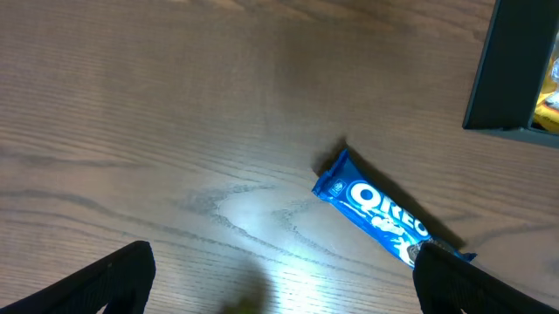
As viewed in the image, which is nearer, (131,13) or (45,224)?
(131,13)

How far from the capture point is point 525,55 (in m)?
0.236

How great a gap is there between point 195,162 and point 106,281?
9.71 inches

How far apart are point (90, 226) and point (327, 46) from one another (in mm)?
335

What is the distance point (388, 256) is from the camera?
316mm

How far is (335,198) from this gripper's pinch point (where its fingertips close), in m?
0.188

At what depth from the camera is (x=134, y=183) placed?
320 millimetres

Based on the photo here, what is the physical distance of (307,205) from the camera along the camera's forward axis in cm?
31.4

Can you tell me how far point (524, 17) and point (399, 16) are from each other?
0.341 ft

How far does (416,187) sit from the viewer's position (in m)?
0.308

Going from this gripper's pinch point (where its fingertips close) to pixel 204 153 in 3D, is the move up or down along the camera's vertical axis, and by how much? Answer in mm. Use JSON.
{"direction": "up", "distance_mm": 37}

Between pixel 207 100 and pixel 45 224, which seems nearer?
pixel 207 100

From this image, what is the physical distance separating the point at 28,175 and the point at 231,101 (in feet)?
0.826

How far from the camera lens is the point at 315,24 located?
0.296m

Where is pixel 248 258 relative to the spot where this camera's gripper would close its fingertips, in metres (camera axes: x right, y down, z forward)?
(-0.037, 0.082, 0.228)

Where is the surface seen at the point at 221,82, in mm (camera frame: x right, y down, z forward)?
(-65, -81, 305)

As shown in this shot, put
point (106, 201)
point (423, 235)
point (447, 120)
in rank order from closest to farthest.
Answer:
1. point (423, 235)
2. point (447, 120)
3. point (106, 201)

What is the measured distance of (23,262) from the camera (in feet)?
1.097

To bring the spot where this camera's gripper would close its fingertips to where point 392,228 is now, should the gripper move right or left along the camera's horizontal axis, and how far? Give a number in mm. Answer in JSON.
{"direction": "right", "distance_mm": 108}

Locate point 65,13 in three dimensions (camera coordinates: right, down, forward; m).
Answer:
(-0.234, -0.156, 0.305)

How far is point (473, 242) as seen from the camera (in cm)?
31.0

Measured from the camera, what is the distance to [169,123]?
0.311 metres

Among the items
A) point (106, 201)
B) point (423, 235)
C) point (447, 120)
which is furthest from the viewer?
point (106, 201)

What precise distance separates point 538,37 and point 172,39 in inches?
13.19

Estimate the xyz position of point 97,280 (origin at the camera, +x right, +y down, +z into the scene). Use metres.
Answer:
(-0.047, 0.031, 0.071)

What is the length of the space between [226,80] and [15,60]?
23.7 centimetres

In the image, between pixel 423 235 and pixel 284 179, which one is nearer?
pixel 423 235
